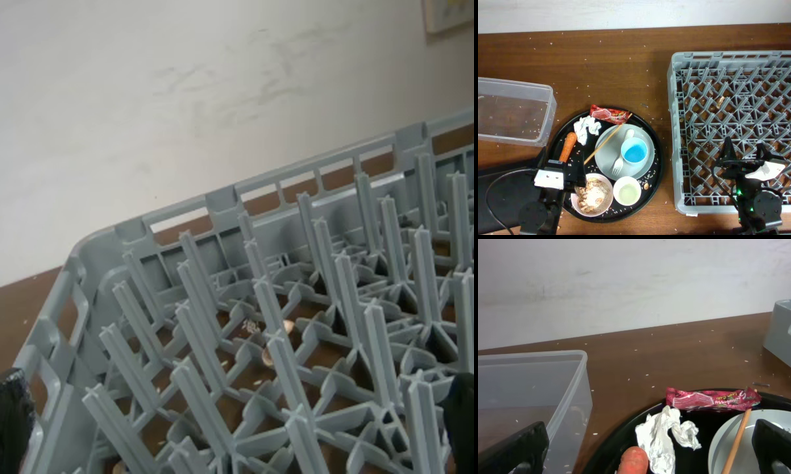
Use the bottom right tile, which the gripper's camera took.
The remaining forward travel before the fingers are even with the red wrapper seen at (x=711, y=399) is 18.2 centimetres.
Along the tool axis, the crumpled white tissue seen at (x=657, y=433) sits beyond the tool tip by 13.2 centimetres.
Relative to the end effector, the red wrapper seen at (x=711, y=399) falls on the right.
